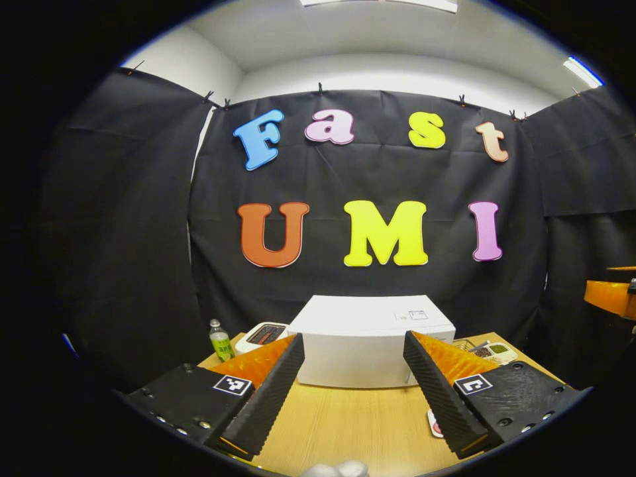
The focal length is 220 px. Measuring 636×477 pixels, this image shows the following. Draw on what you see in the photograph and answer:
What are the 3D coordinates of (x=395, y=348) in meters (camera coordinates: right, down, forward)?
(0.156, 0.273, 0.378)

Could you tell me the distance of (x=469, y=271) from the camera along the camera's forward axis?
690mm

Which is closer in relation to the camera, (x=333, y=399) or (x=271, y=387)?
(x=271, y=387)

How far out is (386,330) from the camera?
389mm

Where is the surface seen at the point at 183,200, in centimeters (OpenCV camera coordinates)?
(-59.8, -18.5, 78.1)

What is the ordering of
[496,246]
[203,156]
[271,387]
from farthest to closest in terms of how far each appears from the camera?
[203,156], [496,246], [271,387]

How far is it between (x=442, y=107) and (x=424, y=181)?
52.3cm

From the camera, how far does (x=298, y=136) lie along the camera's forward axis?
33.04 inches

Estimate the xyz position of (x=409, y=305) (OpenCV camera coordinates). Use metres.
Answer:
(0.243, 0.212, 0.513)

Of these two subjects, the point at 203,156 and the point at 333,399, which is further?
the point at 203,156

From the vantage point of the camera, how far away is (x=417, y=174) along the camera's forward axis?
2.492 ft

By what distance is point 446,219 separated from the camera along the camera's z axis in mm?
740

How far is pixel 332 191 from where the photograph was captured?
815 millimetres

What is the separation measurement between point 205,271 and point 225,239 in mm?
192

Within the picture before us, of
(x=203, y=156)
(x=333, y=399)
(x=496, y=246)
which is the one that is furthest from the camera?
(x=203, y=156)

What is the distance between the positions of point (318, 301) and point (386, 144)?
29.38 inches

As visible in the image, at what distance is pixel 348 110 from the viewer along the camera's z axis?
0.81m

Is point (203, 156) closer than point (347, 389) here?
No

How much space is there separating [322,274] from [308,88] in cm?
104.3

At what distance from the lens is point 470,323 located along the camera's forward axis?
67.2 centimetres

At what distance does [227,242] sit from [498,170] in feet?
4.15

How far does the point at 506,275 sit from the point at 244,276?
113.5cm

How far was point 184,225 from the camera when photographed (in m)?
0.79
